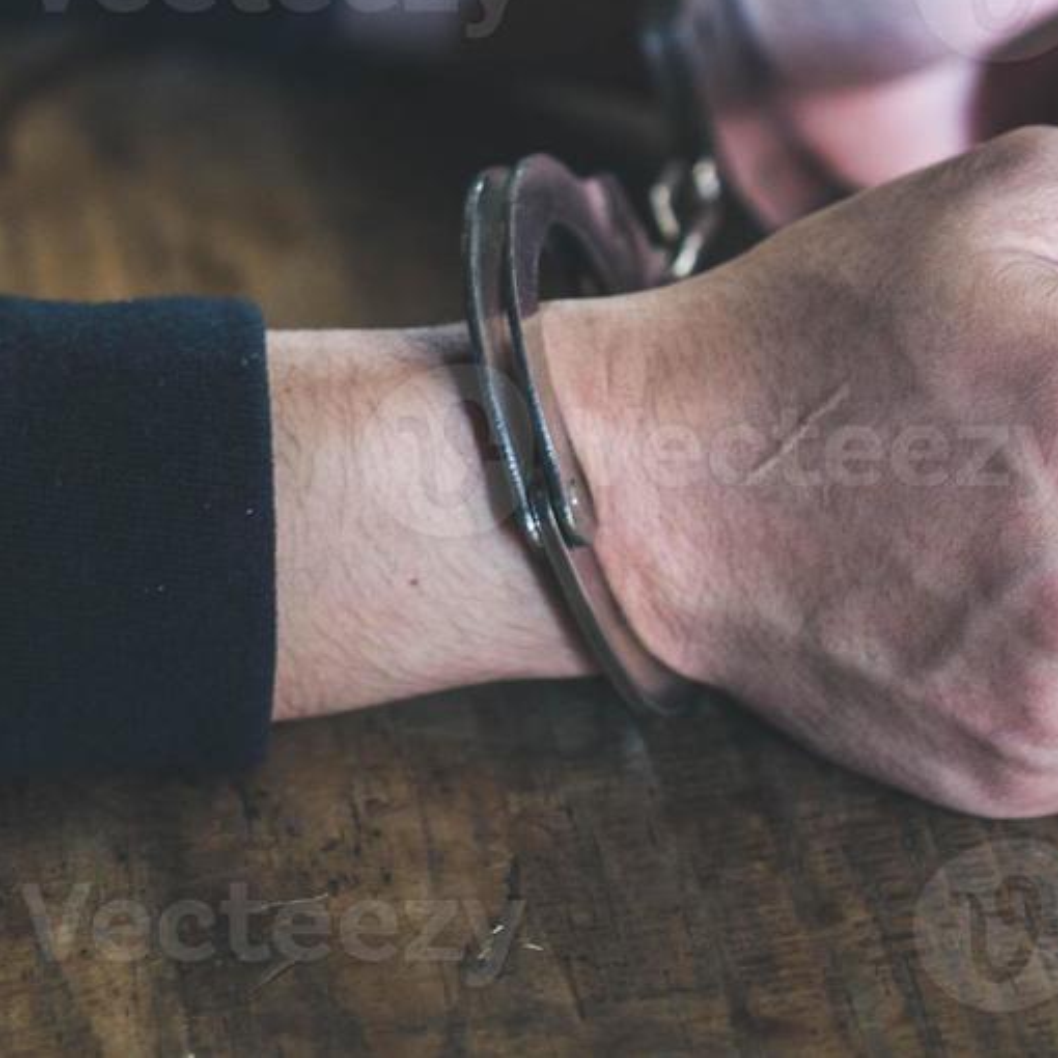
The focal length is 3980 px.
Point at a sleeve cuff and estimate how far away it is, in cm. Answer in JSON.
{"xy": [98, 536], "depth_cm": 57.7}
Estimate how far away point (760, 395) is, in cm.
59.0
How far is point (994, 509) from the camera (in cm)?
57.1
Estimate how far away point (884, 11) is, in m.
0.684
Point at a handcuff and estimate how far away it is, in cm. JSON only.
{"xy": [610, 218], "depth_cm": 63.1}
